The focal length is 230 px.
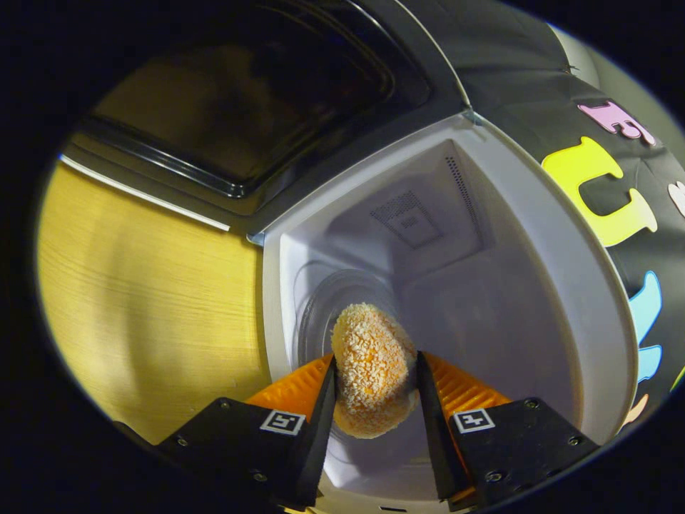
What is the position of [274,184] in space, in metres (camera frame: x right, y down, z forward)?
(-0.057, -0.066, 0.172)

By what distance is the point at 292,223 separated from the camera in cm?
19.8

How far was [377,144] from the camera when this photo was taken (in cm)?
14.4

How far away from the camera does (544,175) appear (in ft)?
0.240

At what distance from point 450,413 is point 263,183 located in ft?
0.670

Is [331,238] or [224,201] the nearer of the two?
[224,201]

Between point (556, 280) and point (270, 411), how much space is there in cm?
13.2

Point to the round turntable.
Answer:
(325, 303)

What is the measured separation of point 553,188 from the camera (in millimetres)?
70

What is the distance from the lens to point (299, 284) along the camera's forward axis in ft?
0.673

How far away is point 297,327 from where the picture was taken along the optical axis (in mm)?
186

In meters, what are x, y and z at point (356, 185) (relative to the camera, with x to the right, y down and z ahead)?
(0.009, -0.060, 0.161)

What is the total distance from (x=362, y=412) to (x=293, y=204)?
0.597 ft

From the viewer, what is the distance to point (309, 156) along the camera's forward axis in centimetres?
15.3

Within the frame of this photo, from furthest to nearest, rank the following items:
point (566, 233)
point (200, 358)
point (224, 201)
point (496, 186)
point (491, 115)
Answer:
point (491, 115) → point (224, 201) → point (200, 358) → point (496, 186) → point (566, 233)

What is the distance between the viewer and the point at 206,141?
0.425 ft

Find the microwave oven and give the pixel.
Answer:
(525,271)

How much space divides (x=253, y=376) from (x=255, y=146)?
0.703 feet

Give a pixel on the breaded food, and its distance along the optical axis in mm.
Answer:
(370, 368), 108 mm

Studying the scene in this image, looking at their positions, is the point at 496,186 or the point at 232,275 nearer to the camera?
the point at 496,186
